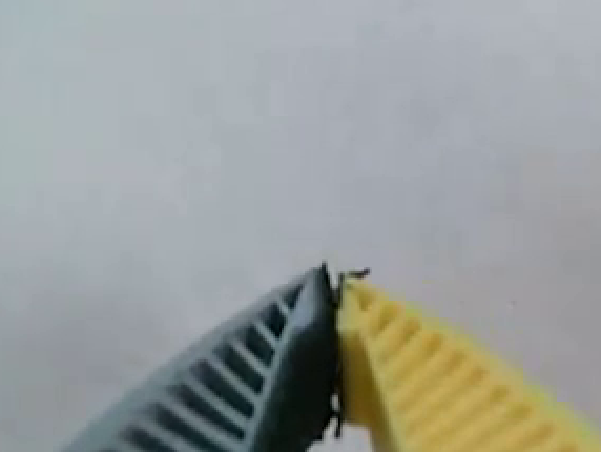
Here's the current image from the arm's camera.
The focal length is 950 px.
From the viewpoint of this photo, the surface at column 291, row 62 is twenty-five centimetres away.
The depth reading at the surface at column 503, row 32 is twenty-four centimetres.
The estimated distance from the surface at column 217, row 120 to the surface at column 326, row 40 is four centimetres.
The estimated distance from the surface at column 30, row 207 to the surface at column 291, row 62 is seven centimetres.
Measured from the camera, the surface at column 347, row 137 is twenty-three centimetres away.
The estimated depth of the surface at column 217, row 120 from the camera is twenty-four centimetres.
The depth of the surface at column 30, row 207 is twenty-four centimetres.
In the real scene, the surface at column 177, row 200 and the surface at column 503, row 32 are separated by nine centimetres, point to point.
